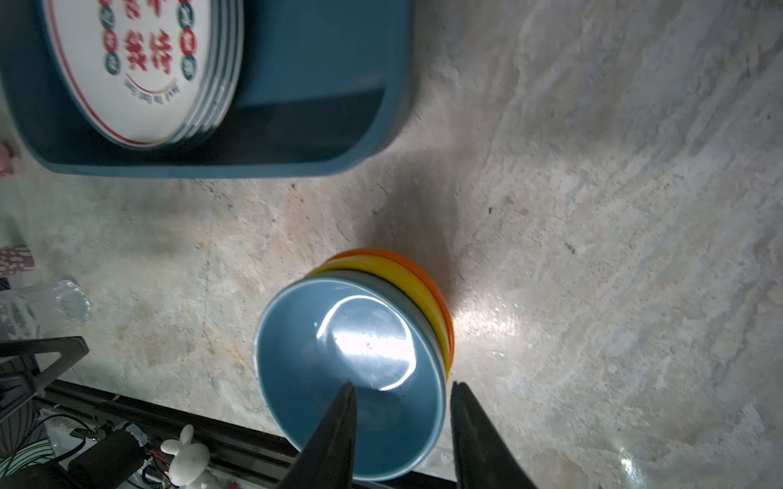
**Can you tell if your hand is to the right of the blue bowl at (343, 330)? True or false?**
True

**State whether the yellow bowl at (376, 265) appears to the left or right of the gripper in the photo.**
Left

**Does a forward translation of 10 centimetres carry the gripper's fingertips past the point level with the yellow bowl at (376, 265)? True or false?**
True

